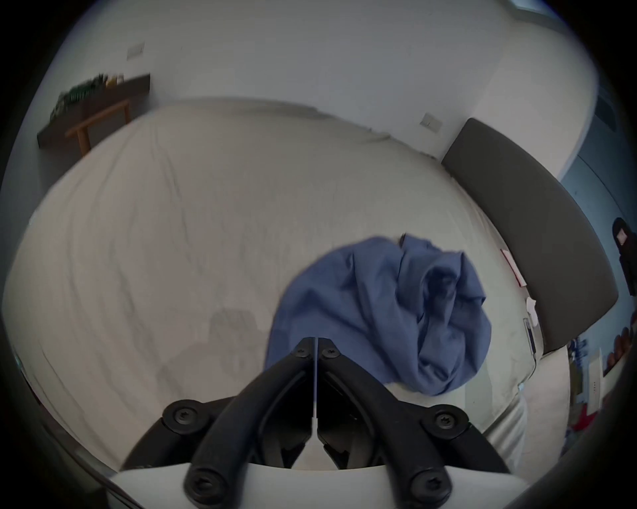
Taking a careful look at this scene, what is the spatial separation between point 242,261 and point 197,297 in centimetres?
7.4

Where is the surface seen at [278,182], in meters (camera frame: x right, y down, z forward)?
(-0.081, -0.147, 0.358)

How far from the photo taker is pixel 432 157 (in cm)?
120.4

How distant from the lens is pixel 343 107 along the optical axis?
0.95 meters

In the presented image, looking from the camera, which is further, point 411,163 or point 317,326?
point 411,163

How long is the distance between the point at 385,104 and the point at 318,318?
1.34 metres

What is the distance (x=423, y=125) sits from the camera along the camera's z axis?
39.48 inches

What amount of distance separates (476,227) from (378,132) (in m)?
0.85

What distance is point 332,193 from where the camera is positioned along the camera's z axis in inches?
15.30

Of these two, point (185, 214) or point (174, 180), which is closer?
point (185, 214)

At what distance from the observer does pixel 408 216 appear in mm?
434

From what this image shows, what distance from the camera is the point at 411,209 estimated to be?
0.47 metres

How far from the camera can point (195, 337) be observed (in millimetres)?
160

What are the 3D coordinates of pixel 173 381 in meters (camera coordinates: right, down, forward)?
(-0.146, 0.127, 0.124)

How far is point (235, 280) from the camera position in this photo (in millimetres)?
214

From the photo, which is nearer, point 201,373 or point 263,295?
point 201,373

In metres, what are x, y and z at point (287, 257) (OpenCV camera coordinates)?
(-0.043, 0.003, 0.259)

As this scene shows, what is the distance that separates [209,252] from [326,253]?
0.17 meters

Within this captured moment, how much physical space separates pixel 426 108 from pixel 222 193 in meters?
1.41

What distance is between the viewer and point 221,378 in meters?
0.15

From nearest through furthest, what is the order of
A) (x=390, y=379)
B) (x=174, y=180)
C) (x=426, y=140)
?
(x=390, y=379) → (x=174, y=180) → (x=426, y=140)

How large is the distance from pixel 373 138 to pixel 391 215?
71.2 cm

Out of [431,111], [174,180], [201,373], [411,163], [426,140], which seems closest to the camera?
[201,373]
